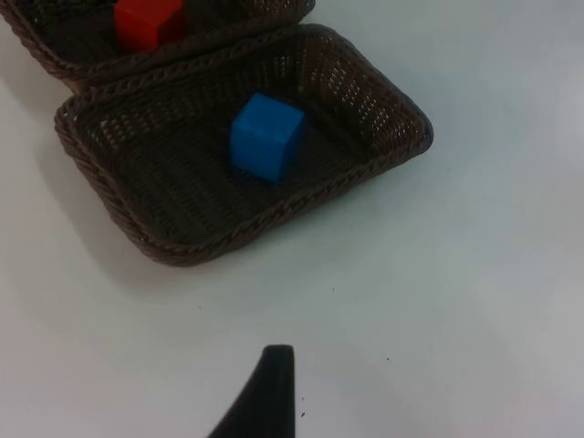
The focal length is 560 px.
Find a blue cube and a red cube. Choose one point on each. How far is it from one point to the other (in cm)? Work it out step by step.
Blue cube: at (266, 131), depth ≈ 47.7 cm
Red cube: at (147, 23), depth ≈ 53.5 cm
Gap in the image plane ≈ 16.2 cm
Depth gap = 53.5 - 47.7 = 5.8 cm
Straight-line distance = √(gap in the image plane² + depth gap²) = √(16.2² + 5.8²) = 17.2 cm
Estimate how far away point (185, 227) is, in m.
0.464
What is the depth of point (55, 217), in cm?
47.1
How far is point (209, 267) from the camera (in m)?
0.464
